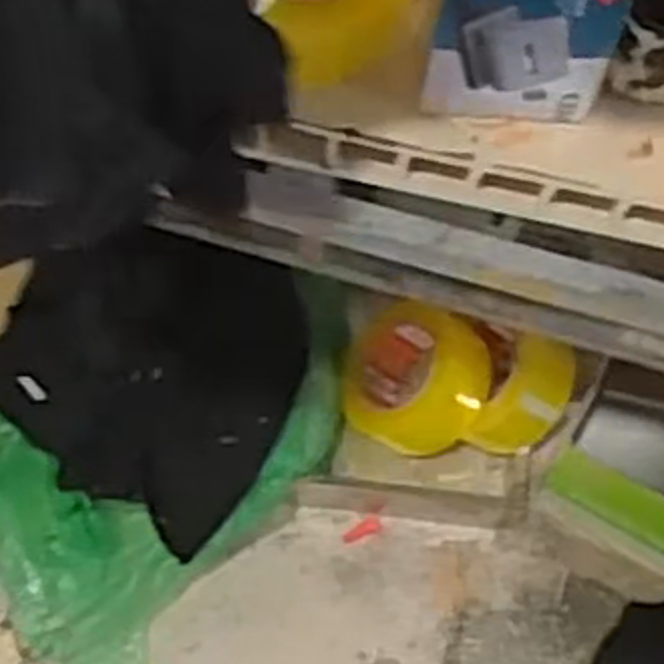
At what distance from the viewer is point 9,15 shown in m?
0.392

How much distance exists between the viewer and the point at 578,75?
1.978ft

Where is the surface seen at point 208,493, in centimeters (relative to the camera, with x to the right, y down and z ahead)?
(-9.6, 12.4, 96.3)

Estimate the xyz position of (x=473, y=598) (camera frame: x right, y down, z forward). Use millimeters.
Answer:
(118, 222, 1062)

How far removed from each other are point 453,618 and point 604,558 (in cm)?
14.3

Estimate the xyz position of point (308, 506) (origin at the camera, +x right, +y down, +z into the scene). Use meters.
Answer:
(-0.020, 0.149, 1.078)

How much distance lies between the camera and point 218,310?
38.44 inches

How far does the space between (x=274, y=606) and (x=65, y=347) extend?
10.95 inches

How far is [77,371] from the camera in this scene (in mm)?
975

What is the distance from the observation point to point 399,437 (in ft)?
3.430

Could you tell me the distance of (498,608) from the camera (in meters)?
1.058

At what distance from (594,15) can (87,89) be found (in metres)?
0.262

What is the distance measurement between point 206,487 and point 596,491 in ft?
1.019

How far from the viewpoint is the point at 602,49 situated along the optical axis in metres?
0.587

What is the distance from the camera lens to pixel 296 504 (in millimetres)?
1078

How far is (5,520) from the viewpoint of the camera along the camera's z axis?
1.027 metres

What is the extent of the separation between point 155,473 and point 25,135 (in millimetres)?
556
